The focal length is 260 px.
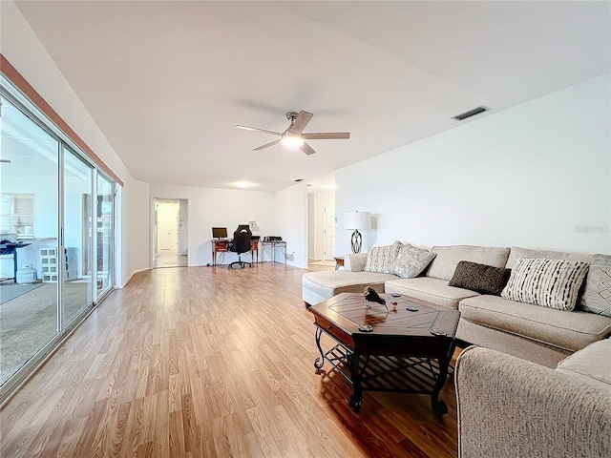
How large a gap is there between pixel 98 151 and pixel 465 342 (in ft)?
15.4

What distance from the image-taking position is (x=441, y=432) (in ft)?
4.59

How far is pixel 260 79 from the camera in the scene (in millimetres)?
2213

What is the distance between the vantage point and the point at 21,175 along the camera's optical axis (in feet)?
6.95

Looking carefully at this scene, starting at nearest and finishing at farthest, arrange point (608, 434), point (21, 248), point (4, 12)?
point (608, 434), point (4, 12), point (21, 248)

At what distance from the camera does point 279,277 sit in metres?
5.92

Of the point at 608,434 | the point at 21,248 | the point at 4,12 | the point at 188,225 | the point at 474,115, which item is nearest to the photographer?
the point at 608,434

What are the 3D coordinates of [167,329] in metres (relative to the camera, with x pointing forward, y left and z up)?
(2.82, 1.50, -1.10)

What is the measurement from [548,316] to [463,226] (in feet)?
5.38

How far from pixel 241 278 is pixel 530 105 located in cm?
550

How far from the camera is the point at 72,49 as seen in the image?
182cm

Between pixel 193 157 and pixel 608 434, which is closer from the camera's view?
pixel 608 434

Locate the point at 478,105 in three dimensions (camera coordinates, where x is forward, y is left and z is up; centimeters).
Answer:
(274, -183, 131)

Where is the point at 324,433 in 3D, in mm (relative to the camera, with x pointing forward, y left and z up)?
(1395, -100, -1102)

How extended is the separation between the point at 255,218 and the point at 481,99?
6.91 m

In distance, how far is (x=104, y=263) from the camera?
4.37 metres

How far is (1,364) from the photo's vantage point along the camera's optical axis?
1.89 meters

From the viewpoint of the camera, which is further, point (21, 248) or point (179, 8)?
point (21, 248)

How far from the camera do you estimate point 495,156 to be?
3.00 metres

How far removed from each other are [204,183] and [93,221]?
3898mm

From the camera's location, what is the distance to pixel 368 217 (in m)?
4.36

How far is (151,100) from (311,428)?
306 cm

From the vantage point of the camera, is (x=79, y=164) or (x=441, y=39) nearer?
(x=441, y=39)
